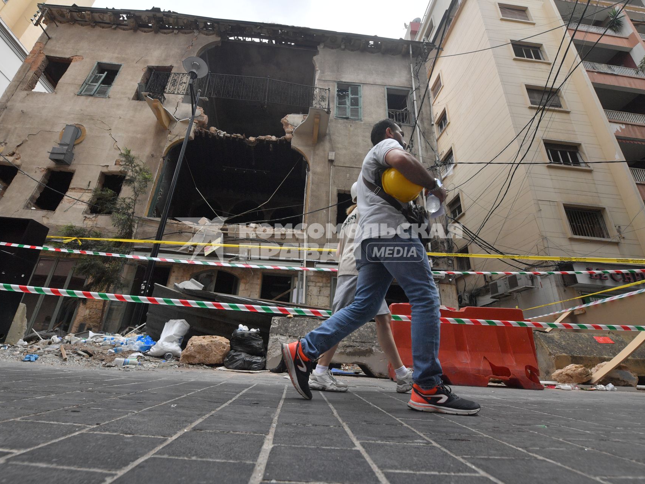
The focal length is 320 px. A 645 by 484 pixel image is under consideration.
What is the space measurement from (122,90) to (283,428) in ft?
50.8

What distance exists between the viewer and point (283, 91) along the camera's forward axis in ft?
46.5

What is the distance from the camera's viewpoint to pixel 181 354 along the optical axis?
4.98 meters

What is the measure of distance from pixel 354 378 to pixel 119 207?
30.8 ft

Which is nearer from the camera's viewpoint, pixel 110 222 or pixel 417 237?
pixel 417 237

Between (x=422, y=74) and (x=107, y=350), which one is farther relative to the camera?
(x=422, y=74)

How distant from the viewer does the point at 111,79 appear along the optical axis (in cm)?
1359

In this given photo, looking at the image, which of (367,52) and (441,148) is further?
(441,148)

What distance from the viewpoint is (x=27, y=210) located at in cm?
1027

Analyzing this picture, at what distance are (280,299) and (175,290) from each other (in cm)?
617

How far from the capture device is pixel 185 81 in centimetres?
1284

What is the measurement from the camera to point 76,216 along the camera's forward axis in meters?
10.3

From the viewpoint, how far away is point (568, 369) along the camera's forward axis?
4639 millimetres

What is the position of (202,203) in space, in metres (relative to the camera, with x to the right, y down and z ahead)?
(-5.99, -1.90, 15.74)

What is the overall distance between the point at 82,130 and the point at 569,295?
18.9 m

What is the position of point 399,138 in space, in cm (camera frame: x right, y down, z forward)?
(63, -85, 261)

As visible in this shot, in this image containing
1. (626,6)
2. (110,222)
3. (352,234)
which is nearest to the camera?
(352,234)

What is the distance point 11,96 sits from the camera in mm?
12086

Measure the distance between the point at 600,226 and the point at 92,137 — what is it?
1998cm

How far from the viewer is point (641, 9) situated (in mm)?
18113

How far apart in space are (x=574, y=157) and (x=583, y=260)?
35.9ft

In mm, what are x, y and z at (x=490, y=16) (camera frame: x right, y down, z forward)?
(8796, -11842, 16819)

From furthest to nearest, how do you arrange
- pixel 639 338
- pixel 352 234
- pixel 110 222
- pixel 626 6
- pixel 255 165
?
pixel 626 6
pixel 255 165
pixel 110 222
pixel 639 338
pixel 352 234
